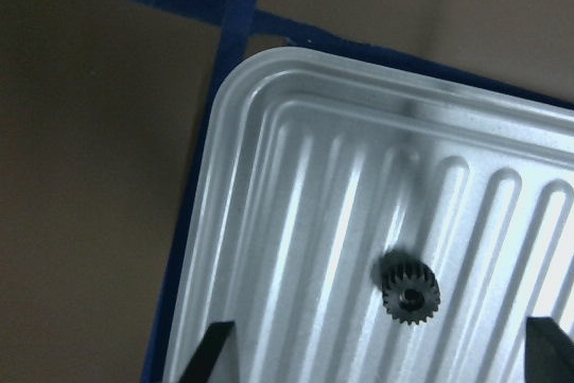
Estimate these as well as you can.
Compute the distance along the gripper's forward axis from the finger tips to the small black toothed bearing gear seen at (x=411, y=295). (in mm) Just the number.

27

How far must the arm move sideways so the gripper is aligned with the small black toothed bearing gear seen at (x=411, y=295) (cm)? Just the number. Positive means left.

-1.4

